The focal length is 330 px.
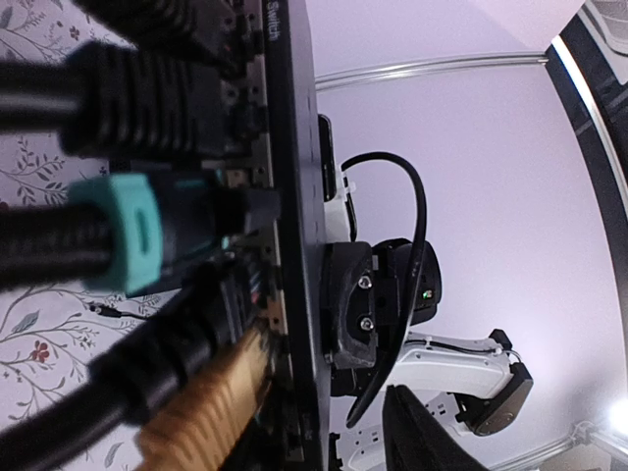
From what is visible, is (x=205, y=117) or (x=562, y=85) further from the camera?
(x=562, y=85)

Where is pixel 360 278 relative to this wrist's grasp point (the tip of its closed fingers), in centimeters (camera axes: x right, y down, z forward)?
(2.4, -2.9, 6.9)

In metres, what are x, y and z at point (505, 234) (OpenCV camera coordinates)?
(0.462, 0.007, 0.704)

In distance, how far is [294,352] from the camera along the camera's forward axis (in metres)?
0.07

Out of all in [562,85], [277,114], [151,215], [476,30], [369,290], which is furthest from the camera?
[562,85]

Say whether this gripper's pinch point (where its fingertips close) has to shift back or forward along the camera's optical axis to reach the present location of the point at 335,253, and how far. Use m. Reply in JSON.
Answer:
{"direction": "forward", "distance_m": 0.062}

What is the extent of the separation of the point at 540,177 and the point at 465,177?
220mm

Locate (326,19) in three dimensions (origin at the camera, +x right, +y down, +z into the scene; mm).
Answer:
(30, -428, 583)

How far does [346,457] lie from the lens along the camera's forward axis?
0.41 m

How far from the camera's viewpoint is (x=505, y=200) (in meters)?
0.72

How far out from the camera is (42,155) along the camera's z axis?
0.20 meters

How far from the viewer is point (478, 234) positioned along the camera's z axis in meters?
0.71

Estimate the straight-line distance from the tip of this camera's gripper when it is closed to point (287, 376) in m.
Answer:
0.04

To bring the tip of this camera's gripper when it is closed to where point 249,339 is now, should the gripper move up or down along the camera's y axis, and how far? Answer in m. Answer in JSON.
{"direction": "up", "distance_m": 0.033}

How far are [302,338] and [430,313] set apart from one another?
23.4 cm

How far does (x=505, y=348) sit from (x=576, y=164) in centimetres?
69.1

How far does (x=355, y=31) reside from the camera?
0.63 metres

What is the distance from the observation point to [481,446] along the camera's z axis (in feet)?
2.02

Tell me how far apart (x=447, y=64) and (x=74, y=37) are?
835 mm

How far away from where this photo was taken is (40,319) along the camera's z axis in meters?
0.17

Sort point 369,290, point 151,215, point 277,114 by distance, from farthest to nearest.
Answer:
point 369,290
point 277,114
point 151,215

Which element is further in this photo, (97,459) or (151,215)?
(97,459)

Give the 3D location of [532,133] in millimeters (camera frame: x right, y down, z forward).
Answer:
(588, -259, 733)

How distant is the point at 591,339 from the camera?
2.041 feet

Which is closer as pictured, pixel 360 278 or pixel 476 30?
pixel 360 278

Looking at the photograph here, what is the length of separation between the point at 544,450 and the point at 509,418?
51.7cm

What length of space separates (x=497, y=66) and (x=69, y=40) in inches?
38.27
